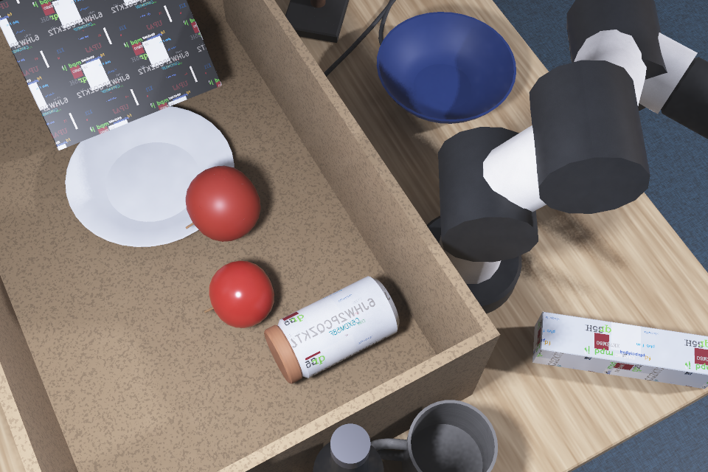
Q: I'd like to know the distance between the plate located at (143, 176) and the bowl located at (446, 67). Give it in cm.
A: 40.8 centimetres
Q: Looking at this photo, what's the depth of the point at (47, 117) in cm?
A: 92.7 centimetres
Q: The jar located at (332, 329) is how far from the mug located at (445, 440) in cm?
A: 16.3 centimetres
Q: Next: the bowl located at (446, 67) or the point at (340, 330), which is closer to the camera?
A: the point at (340, 330)
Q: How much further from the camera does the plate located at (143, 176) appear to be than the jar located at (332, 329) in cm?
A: 15.2 centimetres
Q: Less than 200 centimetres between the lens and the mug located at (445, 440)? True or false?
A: true
